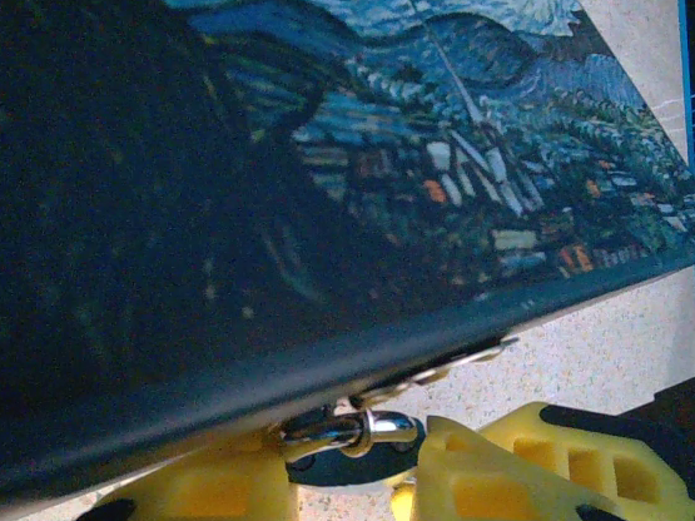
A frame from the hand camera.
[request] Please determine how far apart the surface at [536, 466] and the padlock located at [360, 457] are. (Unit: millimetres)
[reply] Looks like 29mm.
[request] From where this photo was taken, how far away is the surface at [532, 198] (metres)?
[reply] Looks like 0.075m.
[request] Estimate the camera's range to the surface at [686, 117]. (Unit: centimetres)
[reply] The camera is 57.6cm from the surface at [686, 117].
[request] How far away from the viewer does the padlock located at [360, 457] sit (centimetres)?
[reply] Depth: 8.4cm.
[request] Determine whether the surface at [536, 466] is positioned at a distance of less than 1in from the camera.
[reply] no
